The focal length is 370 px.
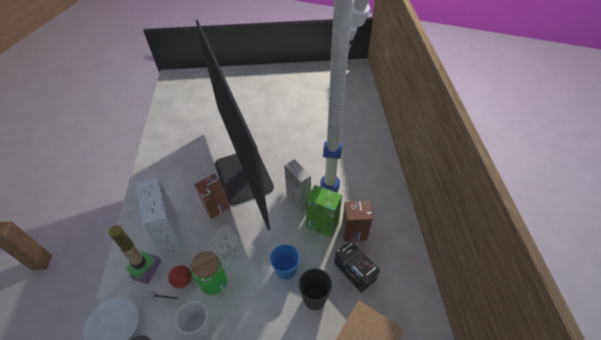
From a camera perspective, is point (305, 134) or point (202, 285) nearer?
point (202, 285)

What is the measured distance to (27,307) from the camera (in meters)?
1.910

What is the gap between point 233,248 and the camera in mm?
1144

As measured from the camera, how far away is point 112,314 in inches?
41.06

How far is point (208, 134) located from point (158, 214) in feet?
1.775

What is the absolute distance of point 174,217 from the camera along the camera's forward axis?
3.874ft

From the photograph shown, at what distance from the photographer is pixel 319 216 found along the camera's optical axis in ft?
3.669

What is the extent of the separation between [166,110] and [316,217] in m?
0.859

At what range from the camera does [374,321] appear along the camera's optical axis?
3.124ft

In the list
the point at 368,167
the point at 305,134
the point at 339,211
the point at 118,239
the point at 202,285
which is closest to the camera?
the point at 118,239

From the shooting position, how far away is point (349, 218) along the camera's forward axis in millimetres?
1078

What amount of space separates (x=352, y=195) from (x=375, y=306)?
381mm

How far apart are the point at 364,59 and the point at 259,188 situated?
108.6 centimetres

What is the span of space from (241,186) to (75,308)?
1.289 meters

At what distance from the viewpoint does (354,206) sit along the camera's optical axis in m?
1.104

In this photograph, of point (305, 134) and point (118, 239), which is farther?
point (305, 134)

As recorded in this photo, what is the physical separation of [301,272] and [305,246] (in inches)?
3.45

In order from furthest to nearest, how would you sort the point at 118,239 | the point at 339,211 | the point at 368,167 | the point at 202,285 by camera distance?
the point at 368,167 > the point at 339,211 > the point at 202,285 > the point at 118,239

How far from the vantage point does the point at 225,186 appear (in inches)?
51.56

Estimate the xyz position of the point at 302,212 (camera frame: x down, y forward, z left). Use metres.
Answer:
(0.142, 1.249, -0.008)

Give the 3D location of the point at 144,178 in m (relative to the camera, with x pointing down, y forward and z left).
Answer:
(0.030, 1.353, 0.569)

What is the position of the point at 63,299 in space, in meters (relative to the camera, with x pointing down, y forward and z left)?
(0.675, 1.930, 1.231)

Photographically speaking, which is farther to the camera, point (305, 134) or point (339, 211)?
point (305, 134)
